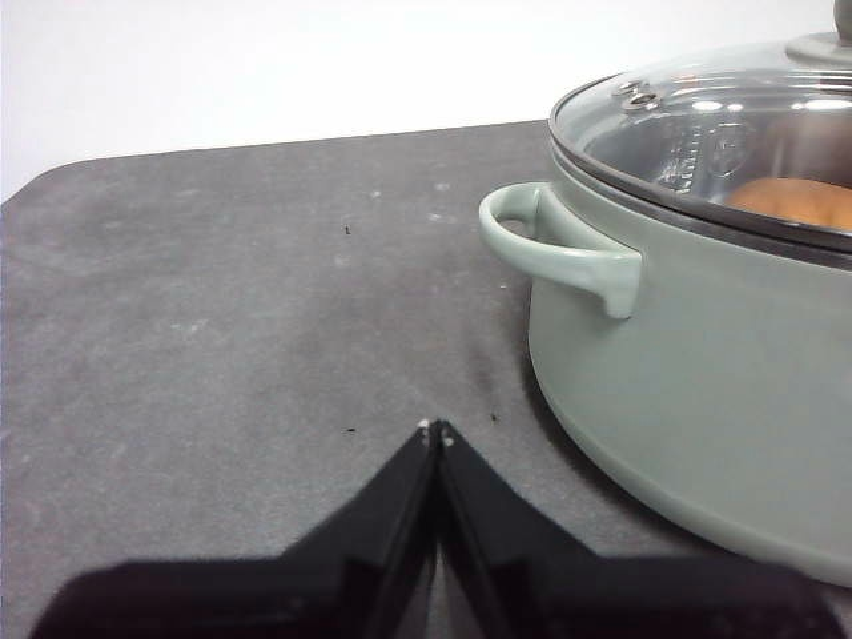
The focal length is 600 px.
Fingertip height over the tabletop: 12.0 centimetres
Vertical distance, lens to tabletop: 21.6 centimetres
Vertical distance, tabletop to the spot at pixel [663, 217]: 13.6 centimetres
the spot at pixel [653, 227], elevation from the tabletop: 13.2 centimetres
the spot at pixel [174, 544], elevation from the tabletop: 0.0 centimetres
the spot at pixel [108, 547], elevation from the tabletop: 0.0 centimetres
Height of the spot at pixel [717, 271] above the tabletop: 12.6 centimetres
